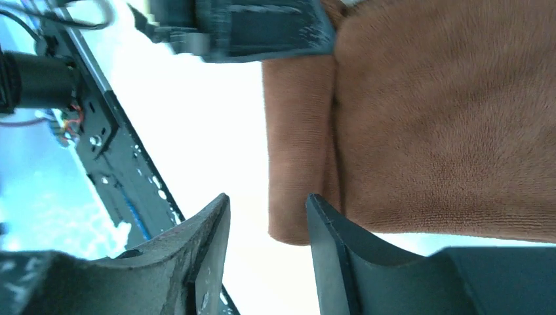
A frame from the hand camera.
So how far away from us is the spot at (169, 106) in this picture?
284mm.
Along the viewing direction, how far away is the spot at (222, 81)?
243mm.
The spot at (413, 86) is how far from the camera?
155mm.
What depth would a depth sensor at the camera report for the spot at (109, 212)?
363mm.
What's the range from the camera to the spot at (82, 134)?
366mm.
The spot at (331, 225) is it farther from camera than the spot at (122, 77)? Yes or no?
No.
